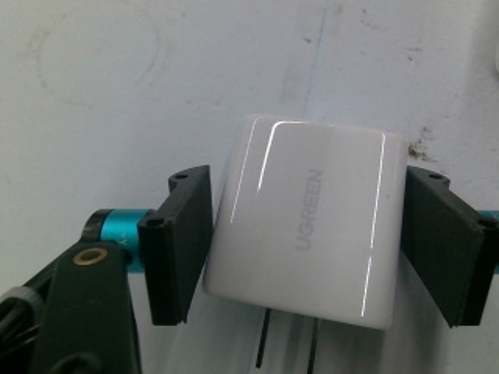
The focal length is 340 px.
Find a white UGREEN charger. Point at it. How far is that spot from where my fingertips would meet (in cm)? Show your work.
Where the fingertips would meet: pixel (303, 209), depth ≈ 11.4 cm
White UGREEN charger: pixel (303, 259), depth ≈ 8.0 cm
Forward = object depth − fingertip depth = 8.0 − 11.4 = -3.4 cm
Right of the fingertips ≈ -0.3 cm
Down from the fingertips ≈ 1.0 cm
Straight-line distance = √(forward² + right² + down²) = √((-3.4)² + (-0.3)² + 1.0²) = 3.6 cm
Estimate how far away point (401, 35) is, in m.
0.128
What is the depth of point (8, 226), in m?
0.119
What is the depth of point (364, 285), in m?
0.078
